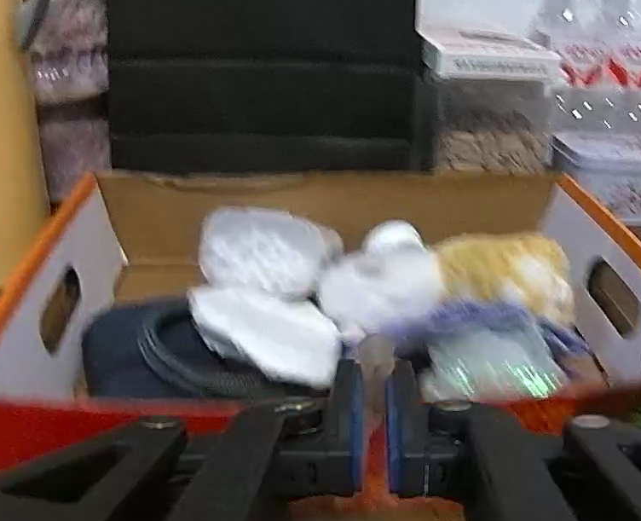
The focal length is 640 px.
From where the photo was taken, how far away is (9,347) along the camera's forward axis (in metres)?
0.258

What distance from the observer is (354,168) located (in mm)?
518

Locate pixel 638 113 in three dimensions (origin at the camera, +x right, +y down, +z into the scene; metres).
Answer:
(0.314, -0.144, 0.560)

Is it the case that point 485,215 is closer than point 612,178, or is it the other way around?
point 485,215

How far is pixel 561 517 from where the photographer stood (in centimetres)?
6.8

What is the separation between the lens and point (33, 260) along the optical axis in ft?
0.984

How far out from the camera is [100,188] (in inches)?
15.90

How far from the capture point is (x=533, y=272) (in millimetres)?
287

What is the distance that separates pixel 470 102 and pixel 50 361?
366 millimetres

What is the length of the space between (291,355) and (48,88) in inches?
13.50

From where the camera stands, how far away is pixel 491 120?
49.7 centimetres

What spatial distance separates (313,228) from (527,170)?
24.8 centimetres

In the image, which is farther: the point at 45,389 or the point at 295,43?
the point at 295,43

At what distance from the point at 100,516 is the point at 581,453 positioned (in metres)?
0.067

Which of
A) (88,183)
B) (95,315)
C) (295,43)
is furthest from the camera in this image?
(295,43)

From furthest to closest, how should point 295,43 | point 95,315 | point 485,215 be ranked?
point 295,43, point 485,215, point 95,315

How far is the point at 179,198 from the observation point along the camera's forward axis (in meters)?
0.412

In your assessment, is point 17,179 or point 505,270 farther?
point 17,179

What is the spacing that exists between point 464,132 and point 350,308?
0.237 meters

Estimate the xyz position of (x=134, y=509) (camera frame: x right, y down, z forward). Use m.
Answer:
(-0.025, 0.033, 0.077)

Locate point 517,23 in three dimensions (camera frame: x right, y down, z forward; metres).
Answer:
(0.192, -0.233, 0.571)

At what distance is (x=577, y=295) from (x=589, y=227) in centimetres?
4.4

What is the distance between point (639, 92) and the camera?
548 mm
